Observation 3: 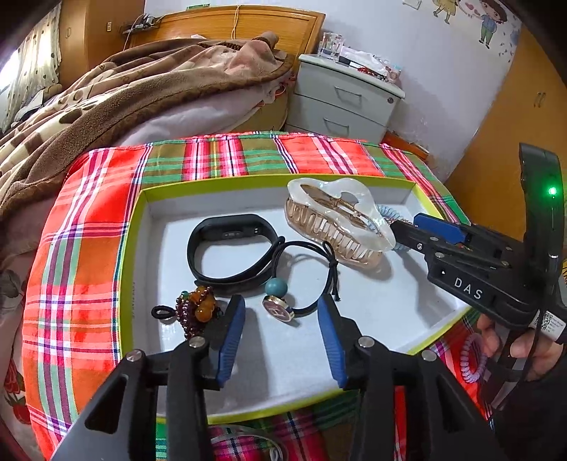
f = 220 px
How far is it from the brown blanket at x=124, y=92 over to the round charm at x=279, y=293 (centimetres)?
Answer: Roughly 46.5 centimeters.
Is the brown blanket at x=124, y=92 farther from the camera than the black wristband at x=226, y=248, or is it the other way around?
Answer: The brown blanket.
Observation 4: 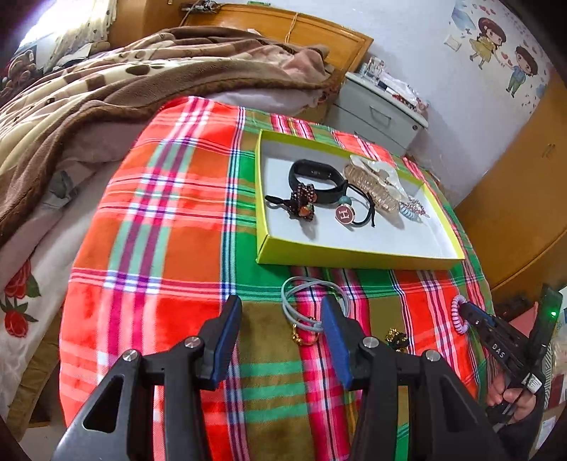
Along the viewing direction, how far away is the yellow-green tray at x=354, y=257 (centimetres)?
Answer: Roughly 16.5 centimeters.
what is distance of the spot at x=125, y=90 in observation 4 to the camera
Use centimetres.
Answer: Roughly 25.0 centimeters.
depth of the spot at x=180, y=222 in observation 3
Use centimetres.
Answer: Roughly 16.0 centimeters.
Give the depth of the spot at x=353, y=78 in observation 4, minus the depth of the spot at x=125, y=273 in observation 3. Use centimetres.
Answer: 55.6 centimeters.
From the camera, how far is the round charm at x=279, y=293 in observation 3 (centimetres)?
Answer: Roughly 12.3 centimeters.
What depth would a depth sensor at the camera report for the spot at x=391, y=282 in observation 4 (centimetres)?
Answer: Roughly 19.6 centimeters.
